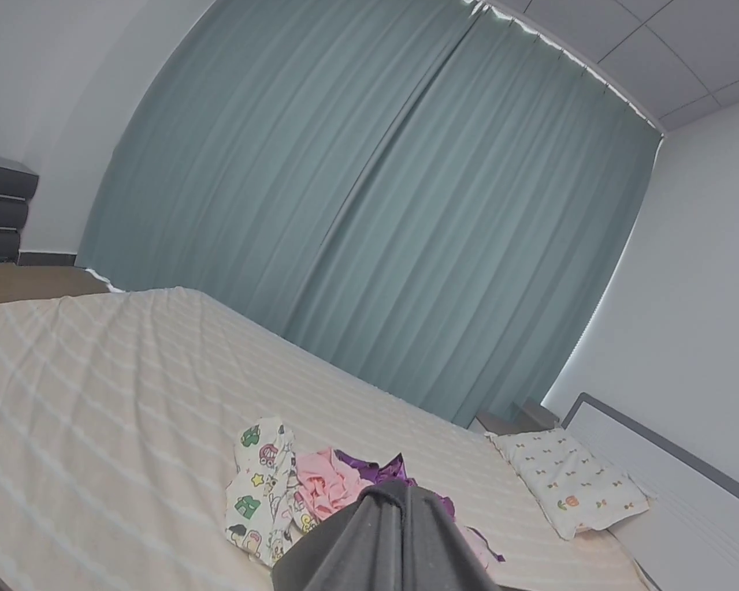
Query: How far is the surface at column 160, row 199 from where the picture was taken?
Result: Its depth is about 1644 mm.
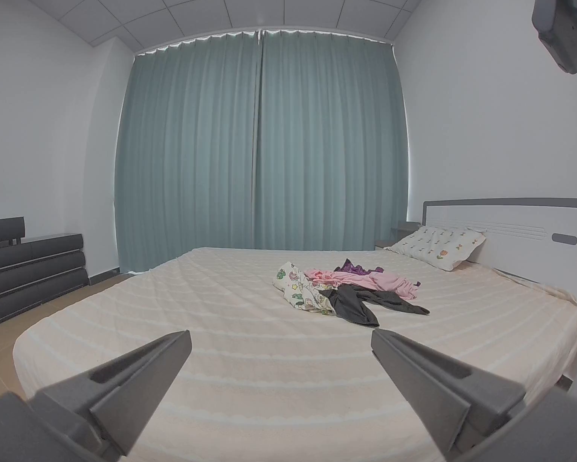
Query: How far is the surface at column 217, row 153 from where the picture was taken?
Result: Its depth is about 1792 mm.
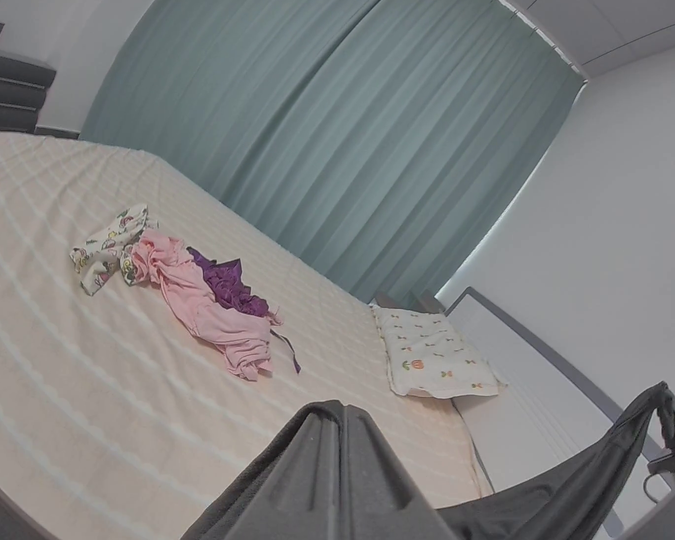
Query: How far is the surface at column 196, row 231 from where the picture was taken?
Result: Its depth is about 865 mm.
